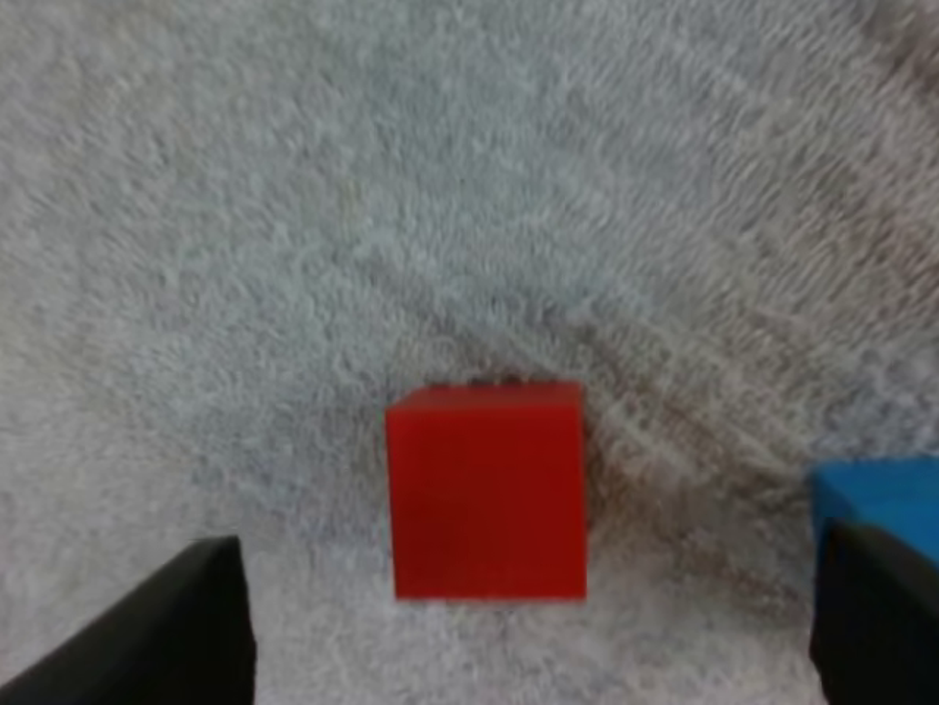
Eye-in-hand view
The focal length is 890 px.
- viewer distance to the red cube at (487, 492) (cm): 17.0
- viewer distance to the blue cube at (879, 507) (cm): 17.7
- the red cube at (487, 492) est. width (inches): 1.5
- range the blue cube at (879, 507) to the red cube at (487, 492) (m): 0.078
